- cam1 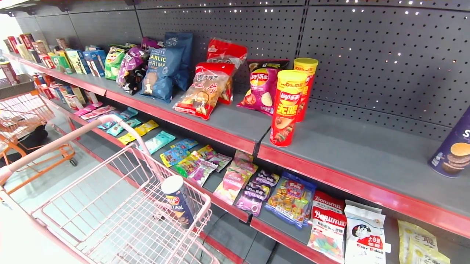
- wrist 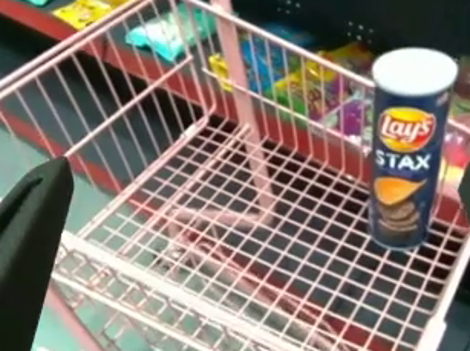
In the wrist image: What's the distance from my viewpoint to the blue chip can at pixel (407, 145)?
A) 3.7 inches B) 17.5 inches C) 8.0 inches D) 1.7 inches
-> B
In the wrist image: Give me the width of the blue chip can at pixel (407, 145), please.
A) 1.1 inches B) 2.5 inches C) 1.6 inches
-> B
